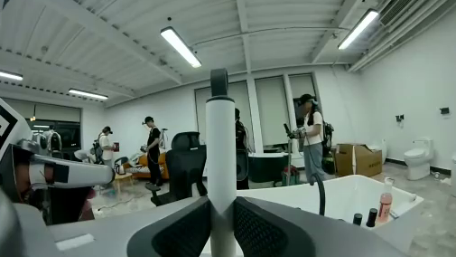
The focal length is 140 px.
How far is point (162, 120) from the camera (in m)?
3.871
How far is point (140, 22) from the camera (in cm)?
153.0
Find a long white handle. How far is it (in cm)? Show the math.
Location: (219, 137)
Edges: (208, 199), (235, 199)
Size in the image = 235 − 208 = 27 px
Physical size ≈ 1.9 cm
Distance from the camera = focal length × physical size / size in the image = 140 × 1.9 / 27 = 9.9 cm
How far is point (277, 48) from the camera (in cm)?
266.9
